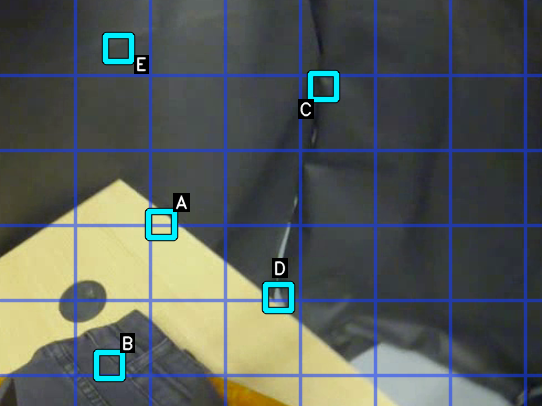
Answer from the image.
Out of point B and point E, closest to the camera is point B.
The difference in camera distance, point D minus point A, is 66.5 cm.
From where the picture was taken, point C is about 65.0 cm away.
